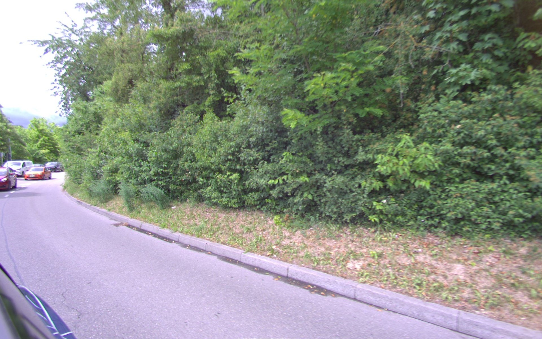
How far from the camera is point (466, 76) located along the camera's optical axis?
3786 mm

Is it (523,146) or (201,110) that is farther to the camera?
(201,110)

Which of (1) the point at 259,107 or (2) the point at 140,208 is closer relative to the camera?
(1) the point at 259,107

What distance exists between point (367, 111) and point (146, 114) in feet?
25.7

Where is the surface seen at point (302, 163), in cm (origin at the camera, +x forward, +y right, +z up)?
(509, 64, 9)

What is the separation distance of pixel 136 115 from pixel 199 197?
3.36 meters

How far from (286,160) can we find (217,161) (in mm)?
1801

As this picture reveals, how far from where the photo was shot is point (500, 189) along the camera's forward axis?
335cm

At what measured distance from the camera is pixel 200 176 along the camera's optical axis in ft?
22.9

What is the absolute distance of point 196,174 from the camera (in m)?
6.90

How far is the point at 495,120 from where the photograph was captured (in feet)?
11.0

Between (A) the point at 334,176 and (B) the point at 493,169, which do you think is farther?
(A) the point at 334,176

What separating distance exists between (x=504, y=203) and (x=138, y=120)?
371 inches

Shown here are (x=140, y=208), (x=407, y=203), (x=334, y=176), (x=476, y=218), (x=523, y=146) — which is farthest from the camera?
(x=140, y=208)

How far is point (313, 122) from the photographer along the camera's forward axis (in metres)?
4.30

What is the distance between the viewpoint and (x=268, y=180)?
5312mm

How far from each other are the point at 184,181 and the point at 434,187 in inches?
247

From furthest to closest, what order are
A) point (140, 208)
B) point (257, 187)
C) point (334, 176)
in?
point (140, 208), point (257, 187), point (334, 176)

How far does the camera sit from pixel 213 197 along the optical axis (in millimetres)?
6805

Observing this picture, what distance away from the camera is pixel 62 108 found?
2302cm

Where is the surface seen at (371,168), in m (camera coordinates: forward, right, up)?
(4.51, 1.67, 0.00)

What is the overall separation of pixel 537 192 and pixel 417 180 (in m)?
1.17

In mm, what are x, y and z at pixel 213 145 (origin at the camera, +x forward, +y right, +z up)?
(6276, -1196, 507)
